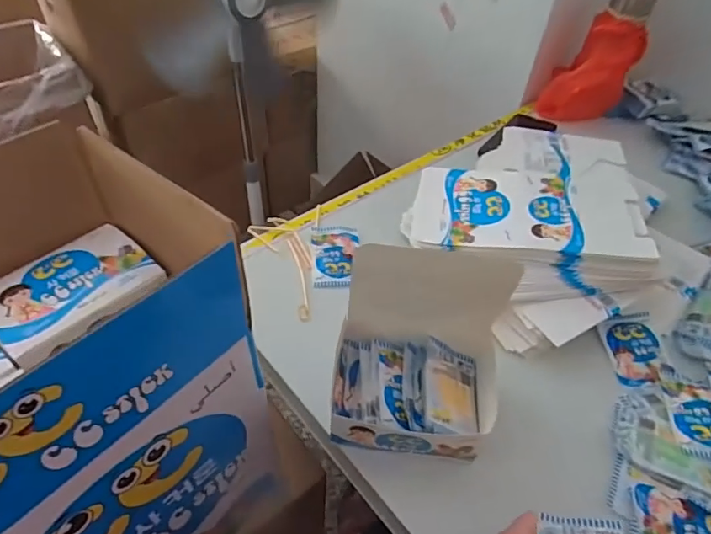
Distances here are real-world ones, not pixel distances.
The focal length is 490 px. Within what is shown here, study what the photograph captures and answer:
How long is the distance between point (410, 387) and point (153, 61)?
2.798 feet

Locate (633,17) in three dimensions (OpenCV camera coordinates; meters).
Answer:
(0.431, -0.386, 0.815)

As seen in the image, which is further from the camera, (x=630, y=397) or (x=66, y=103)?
(x=66, y=103)

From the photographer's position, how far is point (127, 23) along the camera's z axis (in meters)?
0.945

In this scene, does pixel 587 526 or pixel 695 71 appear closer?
pixel 587 526

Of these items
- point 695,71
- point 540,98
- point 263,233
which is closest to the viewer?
point 263,233

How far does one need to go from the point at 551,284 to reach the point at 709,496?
0.809 ft

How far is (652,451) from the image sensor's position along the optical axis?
0.478 m

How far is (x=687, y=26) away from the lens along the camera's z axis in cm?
123.9

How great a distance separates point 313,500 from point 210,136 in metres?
0.818

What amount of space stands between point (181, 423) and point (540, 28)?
2.741ft

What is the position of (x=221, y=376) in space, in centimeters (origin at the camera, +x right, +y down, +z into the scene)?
(-11.4, 9.3, 40.6)

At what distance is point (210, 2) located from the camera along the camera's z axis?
96.3 cm

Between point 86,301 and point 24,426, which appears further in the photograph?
point 86,301

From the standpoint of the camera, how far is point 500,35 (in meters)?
0.939

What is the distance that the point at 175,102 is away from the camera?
3.351ft

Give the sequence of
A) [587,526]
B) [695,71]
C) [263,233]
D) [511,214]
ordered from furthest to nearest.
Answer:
1. [695,71]
2. [263,233]
3. [511,214]
4. [587,526]

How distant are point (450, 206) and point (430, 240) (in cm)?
6.6

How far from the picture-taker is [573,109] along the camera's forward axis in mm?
895

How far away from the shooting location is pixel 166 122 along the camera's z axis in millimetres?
1036

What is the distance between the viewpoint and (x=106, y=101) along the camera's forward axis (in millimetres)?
1069

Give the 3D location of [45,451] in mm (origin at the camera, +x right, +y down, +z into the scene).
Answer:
(-192, 114, 289)

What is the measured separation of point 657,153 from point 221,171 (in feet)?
2.873
